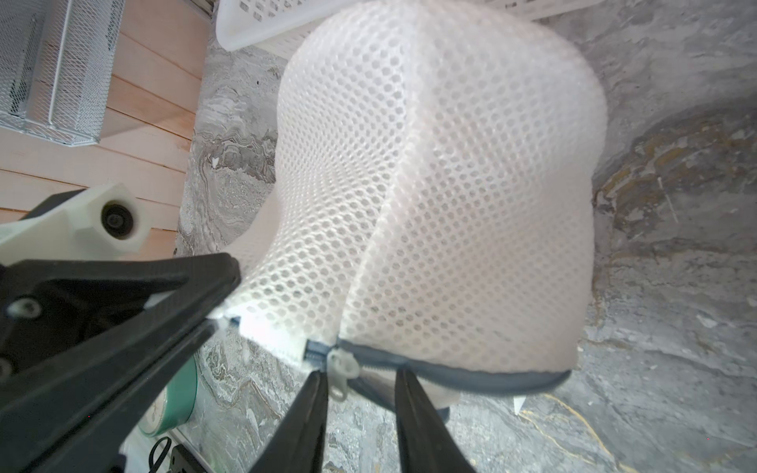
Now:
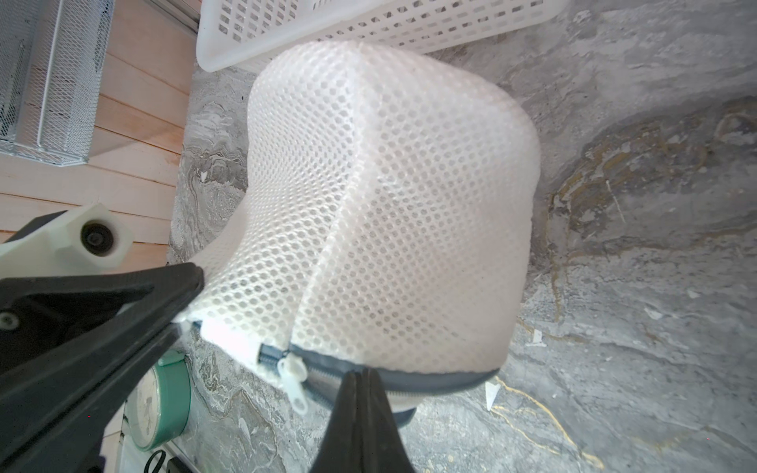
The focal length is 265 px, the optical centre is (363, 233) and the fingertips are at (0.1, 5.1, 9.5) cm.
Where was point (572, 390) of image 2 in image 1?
[610, 398]
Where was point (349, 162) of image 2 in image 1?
[398, 136]
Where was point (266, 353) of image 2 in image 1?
[312, 350]
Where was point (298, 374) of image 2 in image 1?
[348, 371]
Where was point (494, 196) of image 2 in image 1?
[557, 172]
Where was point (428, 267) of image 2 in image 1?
[486, 253]
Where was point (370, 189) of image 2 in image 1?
[425, 164]
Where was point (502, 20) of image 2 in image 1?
[549, 2]
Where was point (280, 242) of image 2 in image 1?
[324, 227]
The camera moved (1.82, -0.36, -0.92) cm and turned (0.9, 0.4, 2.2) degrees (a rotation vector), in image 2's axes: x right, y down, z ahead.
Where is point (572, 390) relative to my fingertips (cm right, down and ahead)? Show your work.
Same point in image 1: (610, 398)
Lens distortion: small
With the camera's turn undone = (610, 398) rotated by (-0.9, -0.4, -2.2) degrees = (615, 393)
Shift in x = 615 - 572 = 43 px
Pixels from centre = 615 - 363 = 252 px
Depth = (focal length * move right - pixels from centre * move ahead) / shift = (265 * 1.82 - 252 * (-0.92)) / 43 = (482.3 - (-231.84)) / 43 = 714.14 / 43 = 16.6 cm
Right of the camera ≈ 13.2 cm
Down from the camera ≈ 9.2 cm
Offset = (right, down, depth) - fingertips = (13.2, 9.2, 16.6) - (0.1, 5.1, 9.5) = (13.1, 4.1, 7.1) cm
Would the fingertips close on that exact spot? no
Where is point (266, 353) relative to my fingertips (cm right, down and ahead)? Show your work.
Same point in image 1: (312, 350)
Lens distortion: small
With the camera's turn undone = (312, 350) rotated by (-0.9, -0.4, -2.2) degrees = (314, 357)
Shift in x = 314 - 266 = 48 px
Pixels from centre = 314 - 363 = -49 px
Depth = (focal length * move right - pixels from centre * move ahead) / shift = (265 * 1.82 - (-49) * (-0.92)) / 48 = (482.3 - 45.08) / 48 = 437.22 / 48 = 9.1 cm
Right of the camera ≈ -3.3 cm
Down from the camera ≈ 3.9 cm
Offset = (right, down, depth) - fingertips = (-3.3, 3.9, 9.1) - (0.1, 5.1, 9.5) = (-3.4, -1.2, -0.4) cm
Would the fingertips close on that exact spot? maybe
